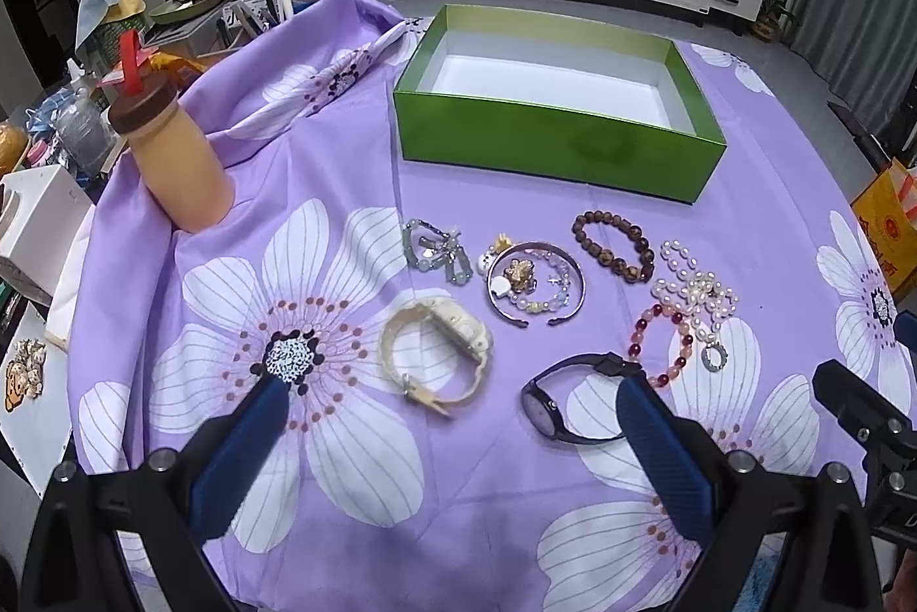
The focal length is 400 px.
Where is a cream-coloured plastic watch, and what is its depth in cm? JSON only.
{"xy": [459, 326], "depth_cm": 21.9}
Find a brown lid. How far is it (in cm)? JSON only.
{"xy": [132, 110], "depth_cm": 20.2}
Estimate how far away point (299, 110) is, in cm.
36.6
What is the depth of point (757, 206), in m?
0.32
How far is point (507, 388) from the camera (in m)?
0.24
